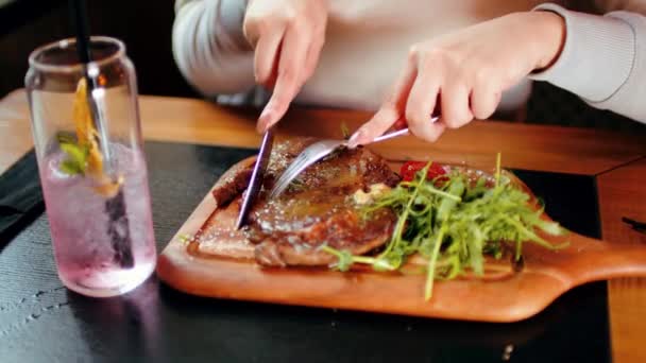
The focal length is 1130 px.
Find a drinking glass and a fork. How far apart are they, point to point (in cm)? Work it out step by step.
Drinking glass: pixel (91, 165), depth ≈ 56.8 cm
Fork: pixel (318, 155), depth ≈ 65.4 cm
Difference across the image ≈ 11.4 cm
Depth difference = 65.4 - 56.8 = 8.6 cm
Total distance = √(difference across the image² + depth difference²) = √(11.4² + 8.6²) = 14.3 cm
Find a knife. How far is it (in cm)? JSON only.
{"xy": [256, 177], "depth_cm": 64.9}
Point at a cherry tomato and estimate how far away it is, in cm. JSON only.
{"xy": [419, 166], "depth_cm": 67.0}
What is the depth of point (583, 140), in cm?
74.9
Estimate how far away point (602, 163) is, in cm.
71.8
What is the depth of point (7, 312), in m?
0.586
